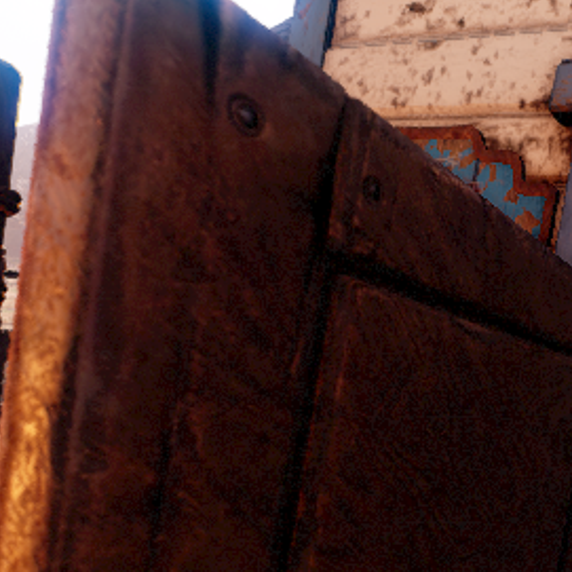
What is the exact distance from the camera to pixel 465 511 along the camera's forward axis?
3.40 ft

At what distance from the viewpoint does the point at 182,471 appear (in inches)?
23.4

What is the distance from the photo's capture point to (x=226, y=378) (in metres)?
0.63

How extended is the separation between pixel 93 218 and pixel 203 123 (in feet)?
0.40

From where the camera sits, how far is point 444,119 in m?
2.30

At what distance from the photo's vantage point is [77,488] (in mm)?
521

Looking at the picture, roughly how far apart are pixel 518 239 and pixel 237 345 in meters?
0.63

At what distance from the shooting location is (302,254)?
694 mm

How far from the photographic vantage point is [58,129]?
579 millimetres

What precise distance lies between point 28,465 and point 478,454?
725 mm

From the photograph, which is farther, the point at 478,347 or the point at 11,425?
the point at 478,347

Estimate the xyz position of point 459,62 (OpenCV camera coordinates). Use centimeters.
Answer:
(56, -70, 228)

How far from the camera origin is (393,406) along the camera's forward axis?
0.84m

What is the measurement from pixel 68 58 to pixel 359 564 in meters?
0.60

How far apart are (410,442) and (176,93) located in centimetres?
52

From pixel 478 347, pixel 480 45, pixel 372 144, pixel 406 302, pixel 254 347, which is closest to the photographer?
pixel 254 347

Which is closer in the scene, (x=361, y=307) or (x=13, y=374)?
(x=13, y=374)

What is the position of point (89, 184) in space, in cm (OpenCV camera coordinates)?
(-13, -6, 55)

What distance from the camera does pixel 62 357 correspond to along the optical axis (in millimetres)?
539

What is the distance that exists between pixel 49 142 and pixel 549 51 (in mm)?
1878

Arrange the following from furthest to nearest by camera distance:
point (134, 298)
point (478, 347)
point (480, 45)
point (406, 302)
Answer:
point (480, 45) → point (478, 347) → point (406, 302) → point (134, 298)

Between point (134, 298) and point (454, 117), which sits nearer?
point (134, 298)

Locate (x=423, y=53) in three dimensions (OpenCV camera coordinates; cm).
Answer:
(47, -74, 238)
